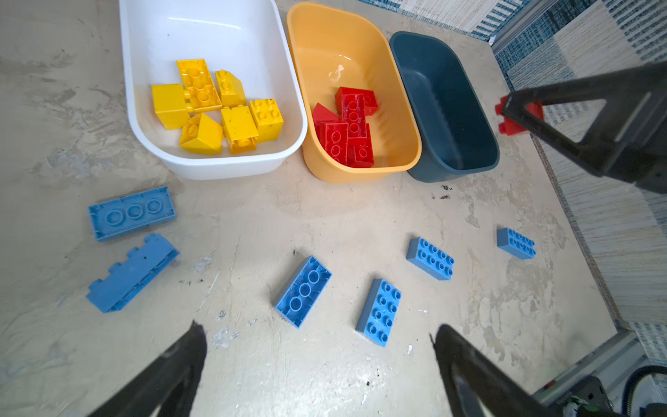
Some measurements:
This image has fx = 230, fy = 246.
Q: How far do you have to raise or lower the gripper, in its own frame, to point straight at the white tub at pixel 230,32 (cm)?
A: up by 14.1
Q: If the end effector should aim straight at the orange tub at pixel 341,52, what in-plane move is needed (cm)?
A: right by 3.1 and up by 12.2
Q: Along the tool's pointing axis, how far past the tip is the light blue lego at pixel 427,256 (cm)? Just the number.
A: 19.1
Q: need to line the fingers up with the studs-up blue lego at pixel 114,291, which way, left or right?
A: left
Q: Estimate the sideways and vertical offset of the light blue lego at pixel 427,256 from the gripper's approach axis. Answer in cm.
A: right by 14.3 and down by 11.8
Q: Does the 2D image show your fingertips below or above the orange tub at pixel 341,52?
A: Below.
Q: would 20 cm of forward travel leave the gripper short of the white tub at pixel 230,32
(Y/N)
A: Y.
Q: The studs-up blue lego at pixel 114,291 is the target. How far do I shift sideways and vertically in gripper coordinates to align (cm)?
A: left by 16.4 and down by 5.3
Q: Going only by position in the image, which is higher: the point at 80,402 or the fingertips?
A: The fingertips.
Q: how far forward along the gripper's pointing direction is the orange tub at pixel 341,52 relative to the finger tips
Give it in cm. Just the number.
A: 39.2
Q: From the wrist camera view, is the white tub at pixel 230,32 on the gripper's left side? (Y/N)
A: Y.
